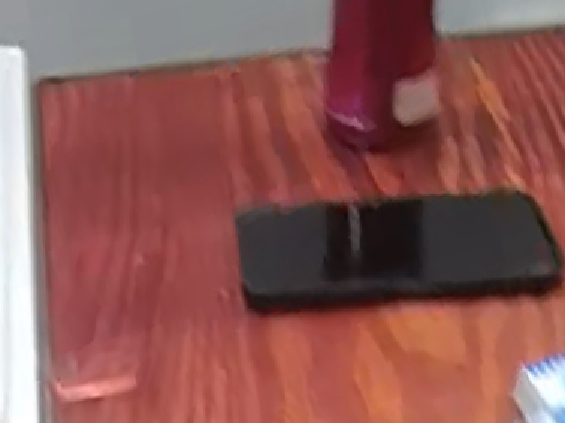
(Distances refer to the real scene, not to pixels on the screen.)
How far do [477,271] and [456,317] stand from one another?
35mm

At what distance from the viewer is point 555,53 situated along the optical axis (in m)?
0.829

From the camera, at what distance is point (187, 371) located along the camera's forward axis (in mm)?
565

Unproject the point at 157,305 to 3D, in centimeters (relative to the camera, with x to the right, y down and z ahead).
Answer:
(-6.7, 5.0, 60.3)

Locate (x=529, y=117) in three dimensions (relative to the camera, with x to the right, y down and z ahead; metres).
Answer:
(0.161, -0.061, 0.764)

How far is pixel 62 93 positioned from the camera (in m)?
0.773

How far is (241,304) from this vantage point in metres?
0.596

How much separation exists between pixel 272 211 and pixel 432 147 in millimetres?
129

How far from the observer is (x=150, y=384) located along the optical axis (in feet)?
1.826

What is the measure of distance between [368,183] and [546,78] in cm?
20.6

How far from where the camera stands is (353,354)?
0.578 metres

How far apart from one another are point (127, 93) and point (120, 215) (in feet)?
0.475

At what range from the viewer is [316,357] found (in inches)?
22.84

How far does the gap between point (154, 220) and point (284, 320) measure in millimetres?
115

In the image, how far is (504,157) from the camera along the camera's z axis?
2.354 feet

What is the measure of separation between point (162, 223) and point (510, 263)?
0.198 m

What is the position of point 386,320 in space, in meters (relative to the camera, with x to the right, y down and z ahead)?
(0.053, 0.057, 0.594)

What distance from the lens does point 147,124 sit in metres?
0.736
